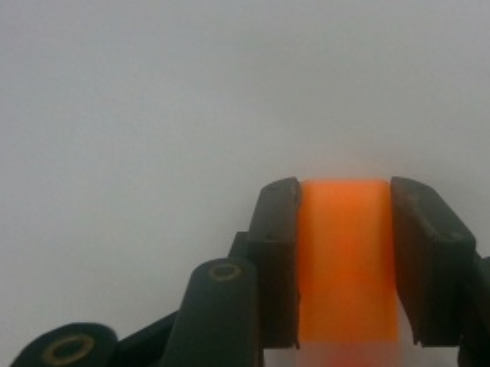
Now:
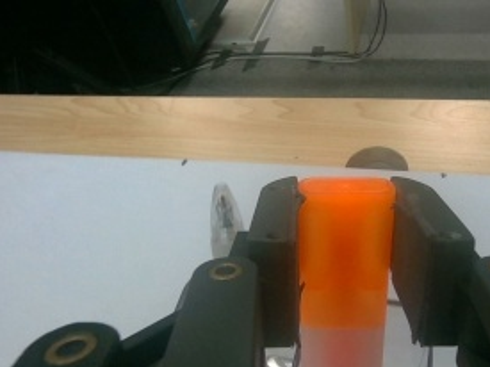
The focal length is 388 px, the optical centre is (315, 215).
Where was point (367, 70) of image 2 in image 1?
out of view
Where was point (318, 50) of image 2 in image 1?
out of view
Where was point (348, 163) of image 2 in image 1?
out of view
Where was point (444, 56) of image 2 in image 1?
out of view
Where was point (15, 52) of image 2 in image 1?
out of view
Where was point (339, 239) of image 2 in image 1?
moved
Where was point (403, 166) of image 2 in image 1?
out of view
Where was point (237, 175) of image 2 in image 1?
out of view
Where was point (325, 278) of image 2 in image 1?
moved
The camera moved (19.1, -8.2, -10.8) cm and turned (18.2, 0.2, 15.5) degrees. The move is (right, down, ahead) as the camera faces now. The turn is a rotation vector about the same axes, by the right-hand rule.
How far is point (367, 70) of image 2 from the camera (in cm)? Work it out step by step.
Same point in image 1: out of view, so can't triangulate
Estimated depth ≈ 140.6 cm
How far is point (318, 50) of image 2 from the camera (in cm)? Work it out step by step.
Same point in image 1: out of view, so can't triangulate
Estimated depth ≈ 152.2 cm
